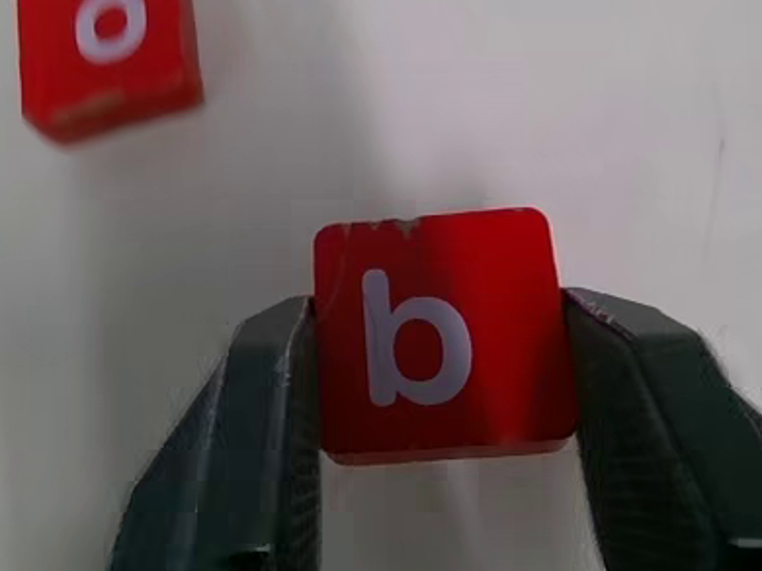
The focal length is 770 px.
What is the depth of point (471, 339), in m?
0.10
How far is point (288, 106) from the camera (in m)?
0.14
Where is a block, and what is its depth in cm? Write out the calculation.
Location: (438, 307)
Opposite edges: (436, 216), (452, 456)
Apparent size = √((452 − 436)² + (456 − 216)²) = 241 px
Real size ≈ 3.1 cm
Distance from the camera = focal length × real size / apparent size = 770 × 3.1 / 241 = 9.9 cm
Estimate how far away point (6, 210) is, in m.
0.14
